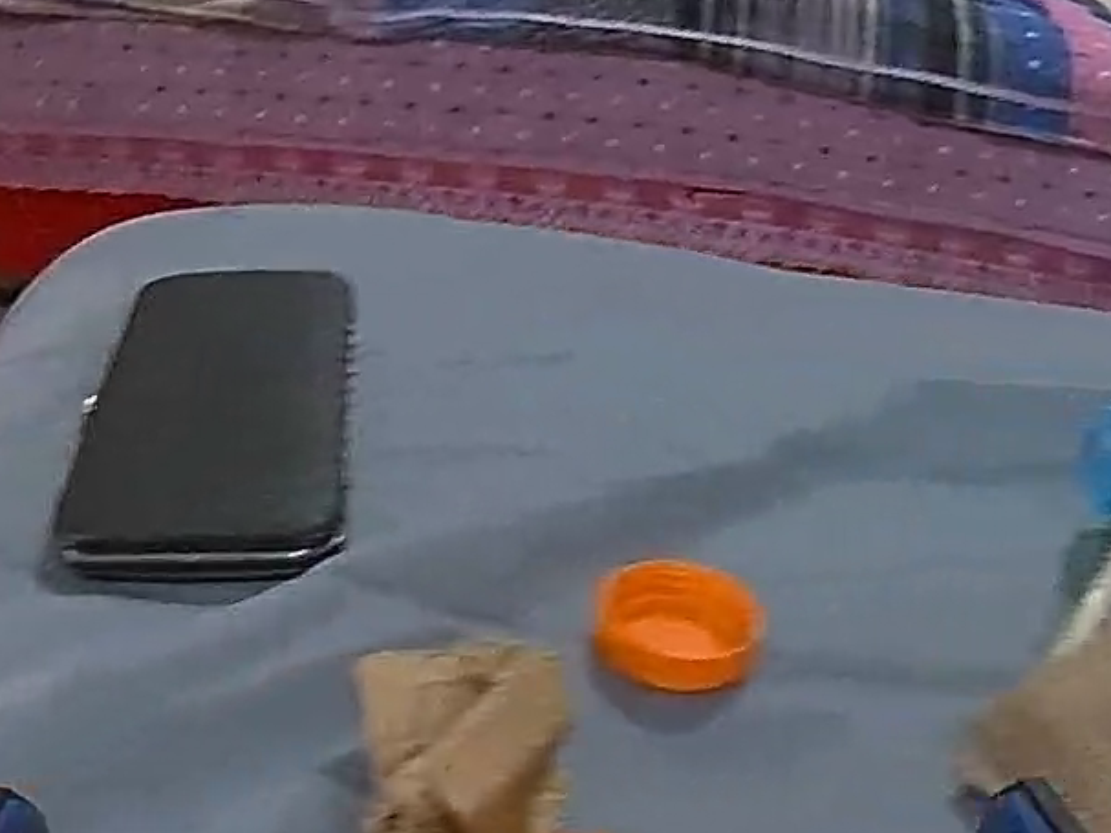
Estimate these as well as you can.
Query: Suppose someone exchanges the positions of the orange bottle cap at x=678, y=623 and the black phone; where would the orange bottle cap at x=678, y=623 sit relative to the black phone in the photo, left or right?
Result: left
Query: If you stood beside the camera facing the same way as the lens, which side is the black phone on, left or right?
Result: left
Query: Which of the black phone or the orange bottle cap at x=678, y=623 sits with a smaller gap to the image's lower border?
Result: the orange bottle cap
